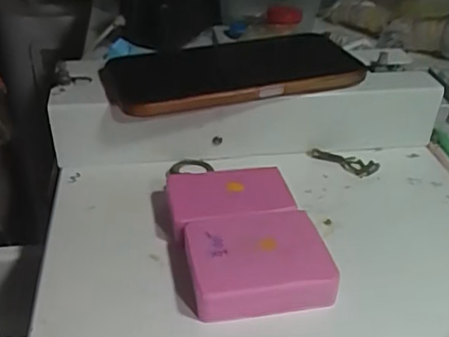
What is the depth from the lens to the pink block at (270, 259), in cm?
26.8
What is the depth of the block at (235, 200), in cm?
30.7
